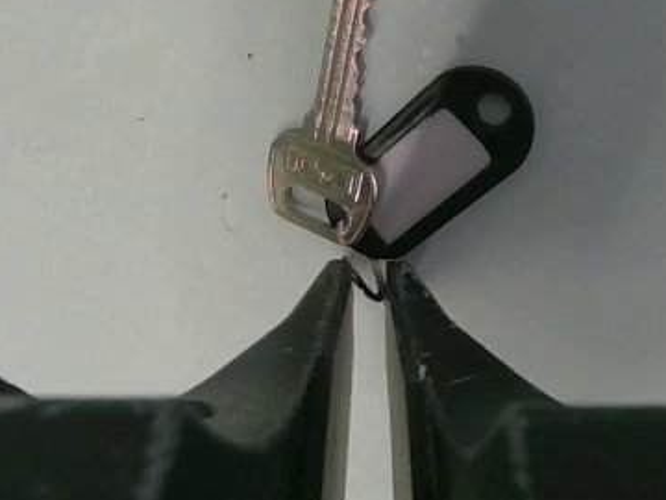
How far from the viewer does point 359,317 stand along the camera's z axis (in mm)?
173

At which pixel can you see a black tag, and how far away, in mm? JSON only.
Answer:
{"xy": [435, 158], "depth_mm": 143}

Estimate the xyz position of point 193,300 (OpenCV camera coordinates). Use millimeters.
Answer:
(-36, 13, 194)

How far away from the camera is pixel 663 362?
152 millimetres

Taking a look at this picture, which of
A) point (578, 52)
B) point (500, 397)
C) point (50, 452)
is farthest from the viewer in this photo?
point (578, 52)

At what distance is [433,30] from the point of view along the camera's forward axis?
135mm

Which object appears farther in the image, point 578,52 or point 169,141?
point 169,141

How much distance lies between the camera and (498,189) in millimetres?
146

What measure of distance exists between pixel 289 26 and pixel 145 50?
3.6cm

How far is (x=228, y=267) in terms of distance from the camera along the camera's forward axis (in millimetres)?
183

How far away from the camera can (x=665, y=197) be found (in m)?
0.134

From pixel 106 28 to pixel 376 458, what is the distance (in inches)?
5.03

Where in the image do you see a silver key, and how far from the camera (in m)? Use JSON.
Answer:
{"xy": [324, 163], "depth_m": 0.151}

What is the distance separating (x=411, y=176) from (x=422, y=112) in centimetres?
1.4

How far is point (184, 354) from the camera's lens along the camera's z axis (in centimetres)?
20.6

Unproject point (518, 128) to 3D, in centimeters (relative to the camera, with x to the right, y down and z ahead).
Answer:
(3.5, -2.3, 13.4)

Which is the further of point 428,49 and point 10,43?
point 10,43

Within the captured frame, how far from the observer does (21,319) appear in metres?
0.223

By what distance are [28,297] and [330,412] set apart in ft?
0.521
